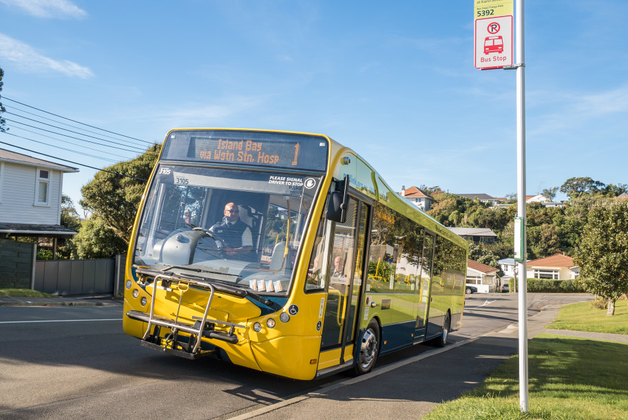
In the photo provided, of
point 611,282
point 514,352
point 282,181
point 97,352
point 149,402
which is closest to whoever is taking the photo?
point 149,402

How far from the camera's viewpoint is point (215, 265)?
22.0 feet

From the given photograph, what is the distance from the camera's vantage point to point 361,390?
298 inches

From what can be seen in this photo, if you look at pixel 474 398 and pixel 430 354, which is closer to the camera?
pixel 474 398

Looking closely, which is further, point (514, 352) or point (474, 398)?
point (514, 352)

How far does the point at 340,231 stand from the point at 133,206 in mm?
25799

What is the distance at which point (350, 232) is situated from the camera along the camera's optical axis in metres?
7.54

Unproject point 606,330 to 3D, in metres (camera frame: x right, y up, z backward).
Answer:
(11.57, -4.77, -22.39)

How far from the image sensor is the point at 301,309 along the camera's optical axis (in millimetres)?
6356

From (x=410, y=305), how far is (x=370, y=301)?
9.49ft

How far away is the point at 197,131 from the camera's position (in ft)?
25.2

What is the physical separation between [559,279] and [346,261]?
8169cm

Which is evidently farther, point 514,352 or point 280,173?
point 514,352

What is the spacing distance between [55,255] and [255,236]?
88.9 ft

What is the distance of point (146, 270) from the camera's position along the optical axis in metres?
7.02

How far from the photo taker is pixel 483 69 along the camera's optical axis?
20.6ft

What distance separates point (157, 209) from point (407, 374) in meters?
4.94

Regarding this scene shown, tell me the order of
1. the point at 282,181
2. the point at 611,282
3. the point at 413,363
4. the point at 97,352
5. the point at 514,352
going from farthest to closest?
the point at 611,282 > the point at 514,352 > the point at 413,363 > the point at 97,352 > the point at 282,181

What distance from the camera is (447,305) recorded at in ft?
49.4

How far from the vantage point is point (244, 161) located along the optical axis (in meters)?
7.17

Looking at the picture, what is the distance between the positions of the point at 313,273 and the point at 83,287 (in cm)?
2218

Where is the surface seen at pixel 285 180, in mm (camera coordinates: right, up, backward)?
(-361, 371, -6883)

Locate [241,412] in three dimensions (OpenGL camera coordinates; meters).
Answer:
(-0.78, -2.17, -5.93)
